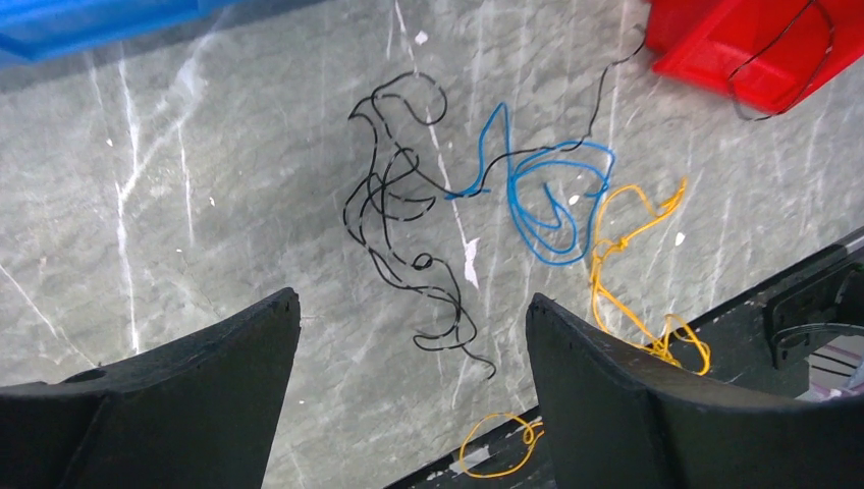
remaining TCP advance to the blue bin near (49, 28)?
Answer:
0.08 m.
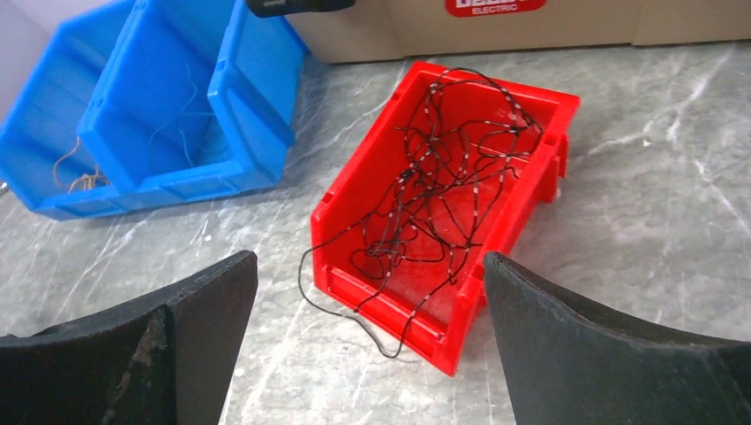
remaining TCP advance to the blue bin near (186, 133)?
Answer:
0.27 m.
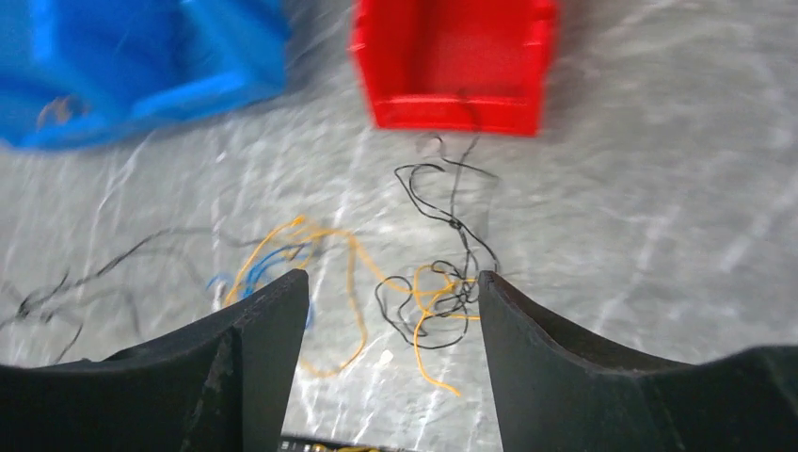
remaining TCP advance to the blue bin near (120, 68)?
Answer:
0.25 m.
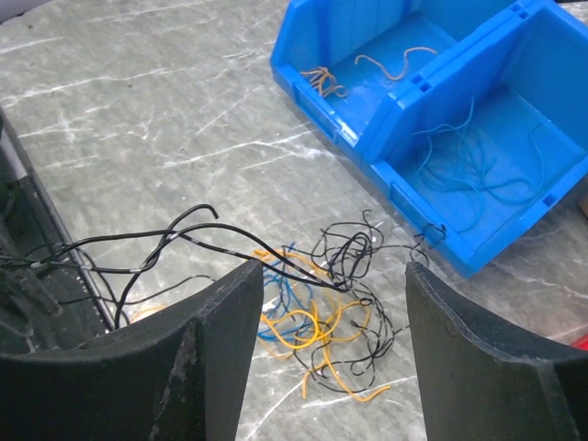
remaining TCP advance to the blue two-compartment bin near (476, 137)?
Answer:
0.29 m.
